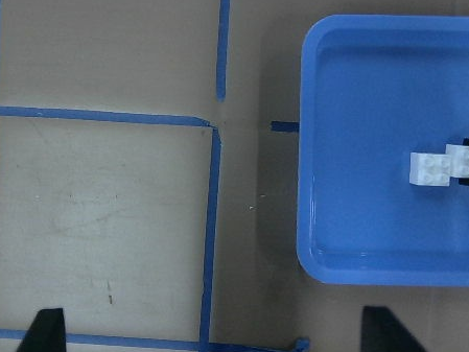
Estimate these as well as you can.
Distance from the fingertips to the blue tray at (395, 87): 16.5 inches.
